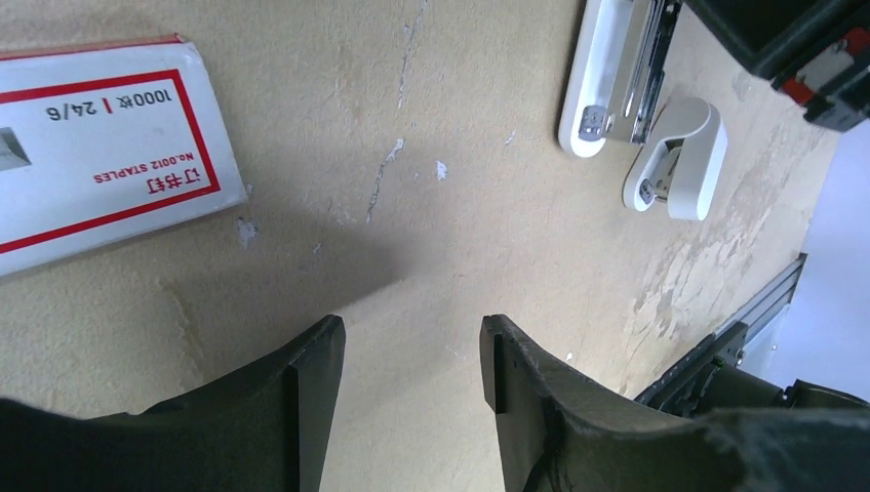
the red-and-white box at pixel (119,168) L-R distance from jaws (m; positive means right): -0.058
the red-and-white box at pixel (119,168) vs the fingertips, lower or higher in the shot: higher
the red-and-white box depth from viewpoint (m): 0.089
